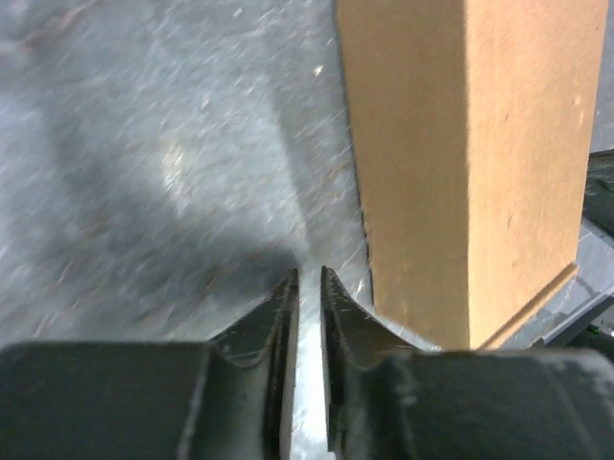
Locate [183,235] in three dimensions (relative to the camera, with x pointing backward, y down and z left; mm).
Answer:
(-122, 1, 42)

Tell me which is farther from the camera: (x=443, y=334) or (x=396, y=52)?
(x=443, y=334)

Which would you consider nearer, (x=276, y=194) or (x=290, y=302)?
(x=290, y=302)

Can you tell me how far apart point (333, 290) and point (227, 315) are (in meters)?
0.045

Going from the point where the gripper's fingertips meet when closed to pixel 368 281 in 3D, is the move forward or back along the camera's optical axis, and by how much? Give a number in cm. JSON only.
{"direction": "forward", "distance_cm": 3.2}

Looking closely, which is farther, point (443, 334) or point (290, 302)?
point (443, 334)

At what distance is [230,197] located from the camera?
5.07 inches

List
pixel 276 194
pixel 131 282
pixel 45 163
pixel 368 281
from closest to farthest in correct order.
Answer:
pixel 45 163, pixel 131 282, pixel 276 194, pixel 368 281

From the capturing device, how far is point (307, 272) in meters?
0.157

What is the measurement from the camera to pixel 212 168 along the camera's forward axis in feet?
0.401

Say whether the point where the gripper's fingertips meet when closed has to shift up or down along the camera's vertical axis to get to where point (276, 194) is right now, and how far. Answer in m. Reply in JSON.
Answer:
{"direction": "up", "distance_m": 0.033}

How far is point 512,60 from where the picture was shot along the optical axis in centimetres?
11.5

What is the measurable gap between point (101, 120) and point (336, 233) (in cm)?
9.5

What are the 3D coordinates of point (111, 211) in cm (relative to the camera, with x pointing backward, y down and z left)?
(-10.8, -0.6, 5.8)

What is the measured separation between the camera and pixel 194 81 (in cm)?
11.2

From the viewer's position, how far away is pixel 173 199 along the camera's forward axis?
117 mm

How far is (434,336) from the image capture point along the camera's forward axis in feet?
0.511

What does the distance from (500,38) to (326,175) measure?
0.073 meters

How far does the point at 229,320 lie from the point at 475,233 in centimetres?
9.3

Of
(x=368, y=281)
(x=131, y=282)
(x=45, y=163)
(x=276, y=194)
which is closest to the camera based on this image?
(x=45, y=163)

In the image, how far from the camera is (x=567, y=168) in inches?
6.06

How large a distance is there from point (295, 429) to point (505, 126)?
15.6 cm

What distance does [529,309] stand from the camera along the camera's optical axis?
163 millimetres

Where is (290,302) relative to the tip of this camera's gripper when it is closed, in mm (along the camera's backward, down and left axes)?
(40, 1, 4)

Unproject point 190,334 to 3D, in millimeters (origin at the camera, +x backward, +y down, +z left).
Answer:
(-133, 37, 43)

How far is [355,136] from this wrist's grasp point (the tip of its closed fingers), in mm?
60
